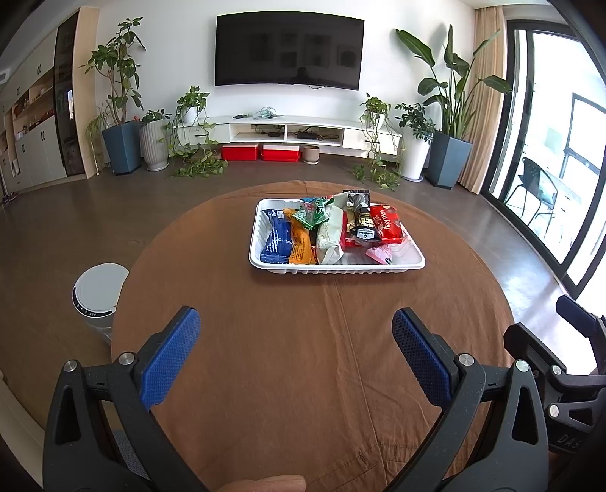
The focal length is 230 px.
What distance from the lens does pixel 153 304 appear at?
0.904 ft

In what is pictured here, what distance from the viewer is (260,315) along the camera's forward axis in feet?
0.933

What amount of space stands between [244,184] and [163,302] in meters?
1.525

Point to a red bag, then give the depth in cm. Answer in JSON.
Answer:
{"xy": [388, 223], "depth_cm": 35.4}

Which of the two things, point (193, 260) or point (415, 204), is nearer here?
point (193, 260)

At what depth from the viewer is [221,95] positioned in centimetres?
182.8

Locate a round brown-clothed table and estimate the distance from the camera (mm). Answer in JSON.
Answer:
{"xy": [303, 360], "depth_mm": 239}

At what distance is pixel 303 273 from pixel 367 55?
2.251 m

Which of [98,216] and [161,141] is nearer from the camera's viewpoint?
[98,216]

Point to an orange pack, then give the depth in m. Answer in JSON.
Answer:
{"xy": [301, 244], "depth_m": 0.346}

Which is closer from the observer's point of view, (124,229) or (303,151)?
(124,229)

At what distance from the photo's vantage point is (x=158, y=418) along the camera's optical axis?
0.159 m

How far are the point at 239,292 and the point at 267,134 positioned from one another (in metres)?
2.040

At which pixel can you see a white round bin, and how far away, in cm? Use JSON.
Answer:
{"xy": [99, 292], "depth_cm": 45.9}

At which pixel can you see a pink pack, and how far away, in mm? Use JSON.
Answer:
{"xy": [381, 253], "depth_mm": 360}

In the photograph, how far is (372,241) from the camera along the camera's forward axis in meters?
0.338

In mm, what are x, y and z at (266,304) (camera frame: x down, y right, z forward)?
(81, -38, 300)

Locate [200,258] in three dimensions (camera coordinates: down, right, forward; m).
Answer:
(0.026, -0.156, 0.361)

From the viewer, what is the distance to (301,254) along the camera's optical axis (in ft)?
1.117

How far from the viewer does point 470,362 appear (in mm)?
60

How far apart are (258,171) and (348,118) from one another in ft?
3.357

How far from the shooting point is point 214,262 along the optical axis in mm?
354

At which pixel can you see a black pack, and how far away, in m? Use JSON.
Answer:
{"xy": [363, 225], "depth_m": 0.347}
